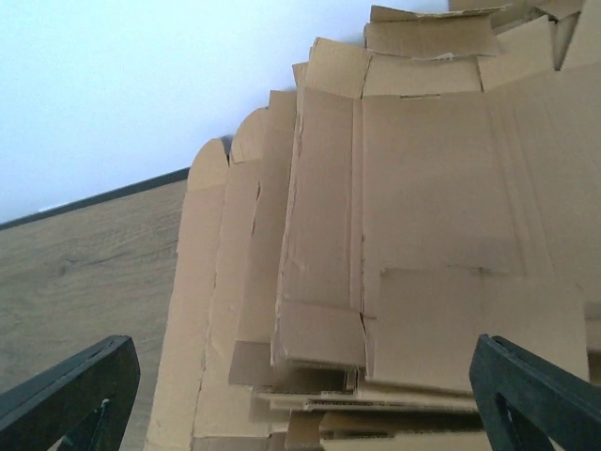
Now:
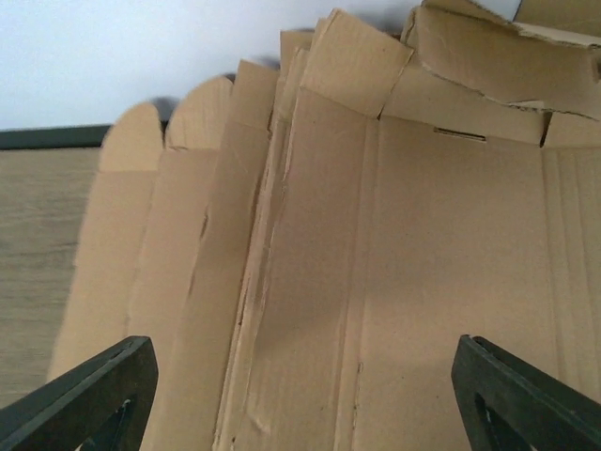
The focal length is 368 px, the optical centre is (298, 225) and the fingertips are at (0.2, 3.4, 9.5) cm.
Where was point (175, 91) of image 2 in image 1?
[231, 130]
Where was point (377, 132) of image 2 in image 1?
[360, 108]
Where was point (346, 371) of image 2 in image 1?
[353, 241]
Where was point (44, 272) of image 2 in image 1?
[157, 263]
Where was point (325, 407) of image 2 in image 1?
[341, 258]
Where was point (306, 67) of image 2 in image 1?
[306, 75]
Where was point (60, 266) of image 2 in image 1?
[167, 257]
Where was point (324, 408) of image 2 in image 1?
[340, 259]
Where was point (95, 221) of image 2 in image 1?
[187, 223]
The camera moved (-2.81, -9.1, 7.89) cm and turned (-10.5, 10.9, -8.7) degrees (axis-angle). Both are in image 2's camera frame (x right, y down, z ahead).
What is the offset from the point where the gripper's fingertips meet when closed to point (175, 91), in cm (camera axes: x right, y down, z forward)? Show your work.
In image 1: (231, 130)
Lens distortion: small
Corrected for the turn = (231, 130) rotated by (10.5, -10.9, 8.7) degrees = (170, 30)
Parallax in y = 30 − 91 = -61 px
Pixels from centre = 30 − 225 = -195 px
Depth = (focal length × move down − pixels from centre × move ahead) / parallax = (368 × (-9.1) − (-195) × 7.89) / (-61) = (-3348.8 − (-1538.55)) / (-61) = -1810.25 / (-61) = 29.7 cm
Right of the camera ≈ -10.1 cm
Down from the camera ≈ -10.9 cm
From the fingertips = (right, down, depth) − fingertips = (-10.1, -10.9, 29.7) − (0.2, 3.4, 9.5) = (-10.3, -14.3, 20.2) cm
Is that point where the fingertips would close? no
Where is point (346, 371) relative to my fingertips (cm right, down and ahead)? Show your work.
In image 1: (353, 241)
Lens distortion: small
Corrected for the turn = (353, 241) rotated by (10.5, -10.9, 8.7) degrees = (285, 176)
Parallax in y = 176 − 371 = -195 px
Pixels from centre = 176 − 225 = -49 px
Depth = (focal length × move down − pixels from centre × move ahead) / parallax = (368 × (-9.1) − (-49) × 7.89) / (-195) = (-3348.8 − (-386.61)) / (-195) = -2962.19 / (-195) = 15.2 cm
Right of the camera = (x − centre x) × depth / focal length = (346 − 298) × 15.2 / 368 = 2.0 cm
Down from the camera = (y − centre y) × depth / focal length = (371 − 225) × 15.2 / 368 = 6.0 cm
From the fingertips = (right, down, depth) − fingertips = (2.0, 6.0, 15.2) − (0.2, 3.4, 9.5) = (1.8, 2.6, 5.7) cm
Is that point where the fingertips would close? no
